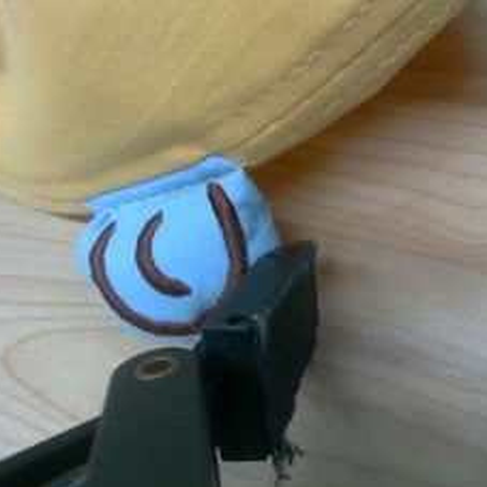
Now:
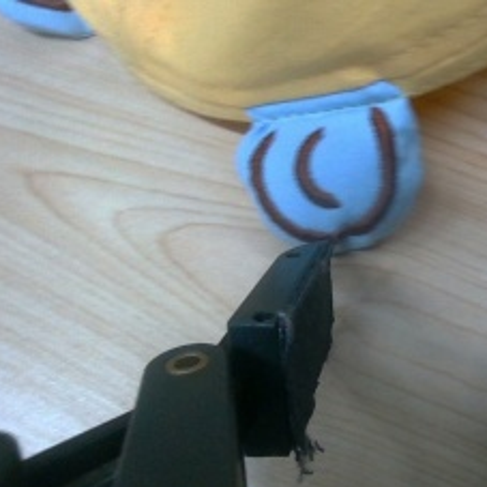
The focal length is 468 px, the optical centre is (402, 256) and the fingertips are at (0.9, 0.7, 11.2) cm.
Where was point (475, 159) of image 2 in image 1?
[350, 219]
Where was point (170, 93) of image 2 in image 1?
[8, 193]
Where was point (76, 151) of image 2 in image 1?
out of view
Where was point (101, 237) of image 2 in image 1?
out of view
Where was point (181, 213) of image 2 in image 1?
[28, 322]
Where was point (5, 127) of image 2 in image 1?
out of view
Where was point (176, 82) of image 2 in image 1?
[7, 181]
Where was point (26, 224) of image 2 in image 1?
out of view
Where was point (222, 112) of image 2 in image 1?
[63, 207]
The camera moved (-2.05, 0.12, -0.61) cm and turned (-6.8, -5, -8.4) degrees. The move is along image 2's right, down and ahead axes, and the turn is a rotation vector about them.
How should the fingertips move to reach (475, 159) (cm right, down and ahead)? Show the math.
In image 1: (350, 219)
Lens distortion: small
Corrected for the turn = (350, 219) rotated by (6.8, 5, 8.4) degrees = (401, 158)
Disparity in x = 401 - 475 = -74 px
Pixels from centre = 401 - 402 = -1 px
Depth = (focal length * move right - pixels from centre * move ahead) / disparity = (468 * (-2.05) - (-1) * (-0.61)) / (-74) = (-959.4 - 0.61) / (-74) = -960.01 / (-74) = 13.0 cm
Right of the camera = (x - centre x) * depth / focal length = (475 - 402) * 13.0 / 468 = 2.0 cm
Down from the camera = (y - centre y) * depth / focal length = (159 - 256) * 13.0 / 468 = -2.7 cm
From the fingertips = (right, down, depth) - fingertips = (2.0, -2.7, 13.0) - (0.9, 0.7, 11.2) = (1.1, -3.4, 1.8) cm
Is that point where the fingertips would close? no
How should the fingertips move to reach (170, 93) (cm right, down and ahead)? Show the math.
In image 1: (8, 193)
Lens distortion: small
Corrected for the turn = (8, 193) rotated by (6.8, 5, 8.4) degrees = (79, 89)
Disparity in x = 79 - 170 = -91 px
Pixels from centre = 79 - 402 = -323 px
Depth = (focal length * move right - pixels from centre * move ahead) / disparity = (468 * (-2.05) - (-323) * (-0.61)) / (-91) = (-959.4 - 197.03) / (-91) = -1156.43 / (-91) = 12.7 cm
Right of the camera = (x - centre x) * depth / focal length = (170 - 402) * 12.7 / 468 = -6.3 cm
Down from the camera = (y - centre y) * depth / focal length = (93 - 256) * 12.7 / 468 = -4.4 cm
From the fingertips = (right, down, depth) - fingertips = (-6.3, -4.4, 12.7) - (0.9, 0.7, 11.2) = (-7.2, -5.1, 1.5) cm
Is that point where the fingertips would close? no
